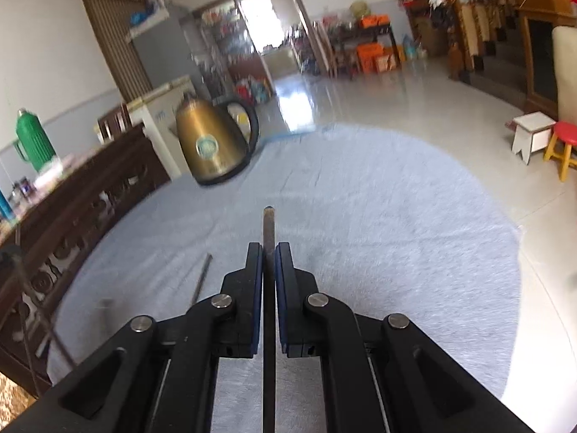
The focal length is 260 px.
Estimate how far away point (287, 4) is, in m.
3.785
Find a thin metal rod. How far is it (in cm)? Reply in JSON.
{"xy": [268, 214], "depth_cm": 14.3}
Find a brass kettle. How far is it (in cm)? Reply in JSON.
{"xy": [217, 151], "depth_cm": 60.3}
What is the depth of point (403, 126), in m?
1.803
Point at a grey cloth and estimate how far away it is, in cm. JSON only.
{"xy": [393, 227], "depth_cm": 31.7}
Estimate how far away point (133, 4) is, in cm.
259.4
